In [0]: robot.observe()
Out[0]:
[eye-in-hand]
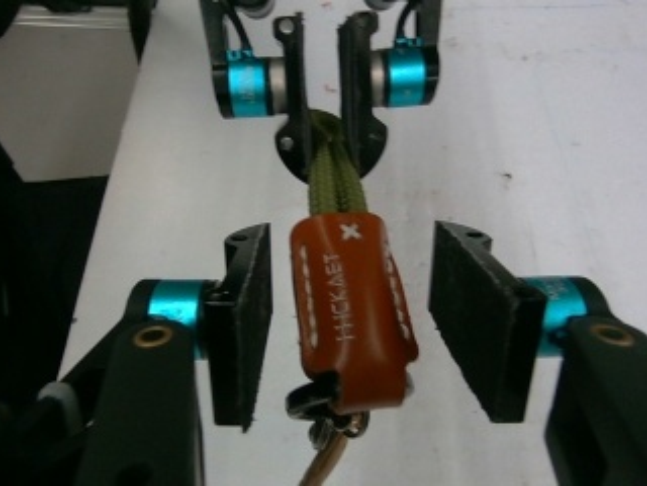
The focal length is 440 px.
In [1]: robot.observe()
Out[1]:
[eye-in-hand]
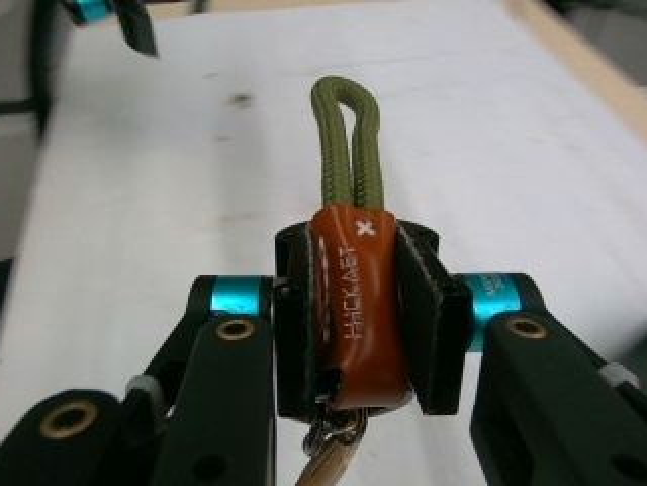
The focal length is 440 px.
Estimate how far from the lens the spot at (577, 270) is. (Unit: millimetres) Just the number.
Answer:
294
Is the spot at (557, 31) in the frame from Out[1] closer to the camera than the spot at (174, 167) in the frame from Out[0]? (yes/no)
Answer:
no
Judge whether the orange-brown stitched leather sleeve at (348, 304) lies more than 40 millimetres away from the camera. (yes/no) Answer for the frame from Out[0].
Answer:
yes
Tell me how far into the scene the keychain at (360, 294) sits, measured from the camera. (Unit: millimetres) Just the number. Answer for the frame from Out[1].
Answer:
91
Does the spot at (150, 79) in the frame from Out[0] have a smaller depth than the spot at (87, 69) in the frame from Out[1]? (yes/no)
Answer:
yes
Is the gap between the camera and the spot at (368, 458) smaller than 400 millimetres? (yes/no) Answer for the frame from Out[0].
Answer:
yes
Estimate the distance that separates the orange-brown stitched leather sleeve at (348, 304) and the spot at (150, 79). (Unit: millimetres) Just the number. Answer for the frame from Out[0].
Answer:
303
